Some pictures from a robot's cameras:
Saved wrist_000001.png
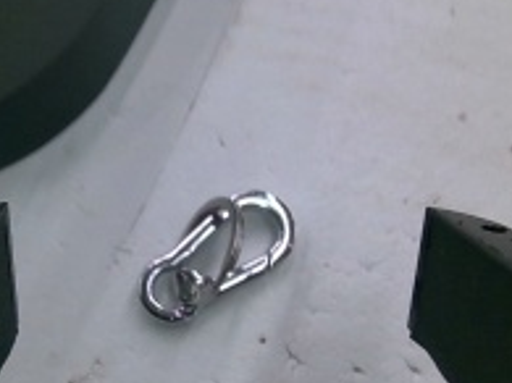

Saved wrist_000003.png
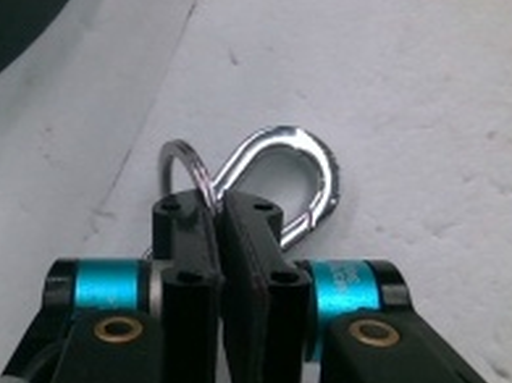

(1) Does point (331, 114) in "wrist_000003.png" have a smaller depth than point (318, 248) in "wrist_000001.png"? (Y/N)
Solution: Y
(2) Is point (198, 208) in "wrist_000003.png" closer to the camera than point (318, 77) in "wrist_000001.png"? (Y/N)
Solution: Y
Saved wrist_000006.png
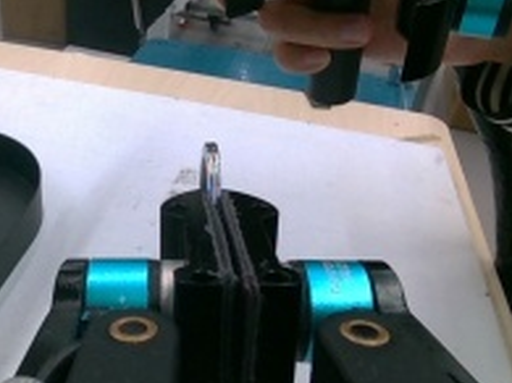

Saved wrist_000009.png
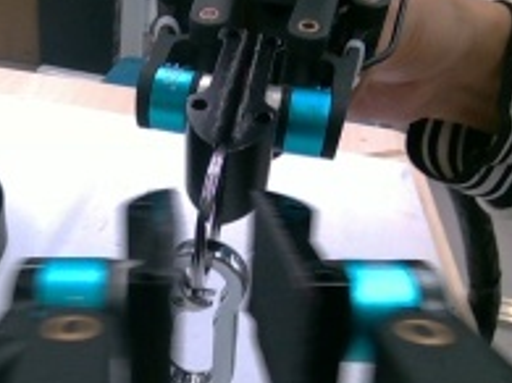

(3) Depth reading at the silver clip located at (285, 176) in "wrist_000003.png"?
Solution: 4.9 inches
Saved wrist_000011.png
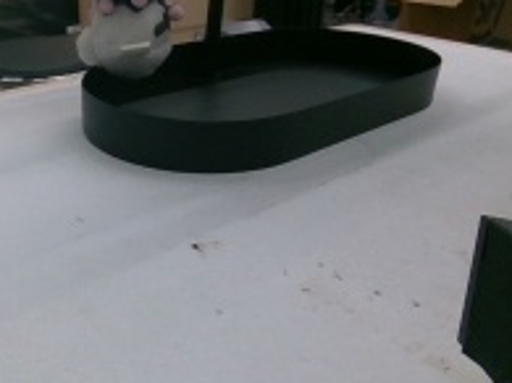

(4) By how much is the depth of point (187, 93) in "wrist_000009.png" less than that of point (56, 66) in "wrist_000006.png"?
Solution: 18.1 inches
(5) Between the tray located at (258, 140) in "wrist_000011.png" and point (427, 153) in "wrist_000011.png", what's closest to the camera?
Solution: the tray located at (258, 140) in "wrist_000011.png"
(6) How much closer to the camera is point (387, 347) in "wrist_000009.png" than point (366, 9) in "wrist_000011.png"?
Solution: 145.1 inches
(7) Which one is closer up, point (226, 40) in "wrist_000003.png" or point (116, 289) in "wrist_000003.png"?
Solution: point (116, 289) in "wrist_000003.png"
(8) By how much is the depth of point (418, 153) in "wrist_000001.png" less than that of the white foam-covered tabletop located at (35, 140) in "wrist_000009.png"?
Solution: 11.6 inches
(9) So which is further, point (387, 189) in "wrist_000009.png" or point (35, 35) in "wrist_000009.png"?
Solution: point (35, 35) in "wrist_000009.png"
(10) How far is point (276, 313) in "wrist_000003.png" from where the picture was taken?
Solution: 2.9 inches
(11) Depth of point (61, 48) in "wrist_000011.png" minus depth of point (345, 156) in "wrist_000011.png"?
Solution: 36.9 inches
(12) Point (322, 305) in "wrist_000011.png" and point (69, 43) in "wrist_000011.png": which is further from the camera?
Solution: point (69, 43) in "wrist_000011.png"
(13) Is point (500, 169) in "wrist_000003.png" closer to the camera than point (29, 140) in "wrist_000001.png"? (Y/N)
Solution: Y
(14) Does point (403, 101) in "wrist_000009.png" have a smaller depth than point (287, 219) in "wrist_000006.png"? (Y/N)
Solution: Y
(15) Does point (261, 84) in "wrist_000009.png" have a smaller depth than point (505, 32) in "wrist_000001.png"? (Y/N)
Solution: Y
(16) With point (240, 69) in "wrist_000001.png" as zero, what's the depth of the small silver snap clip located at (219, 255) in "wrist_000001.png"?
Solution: -1.2 inches
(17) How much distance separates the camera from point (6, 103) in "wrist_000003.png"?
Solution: 5.1 inches
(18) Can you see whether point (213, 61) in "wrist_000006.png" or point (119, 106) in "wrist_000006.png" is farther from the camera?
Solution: point (213, 61) in "wrist_000006.png"
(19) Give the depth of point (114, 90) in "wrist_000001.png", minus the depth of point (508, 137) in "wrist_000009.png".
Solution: -3.0 inches
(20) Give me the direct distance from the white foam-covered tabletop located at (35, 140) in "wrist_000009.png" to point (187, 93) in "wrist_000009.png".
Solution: 14.6 inches
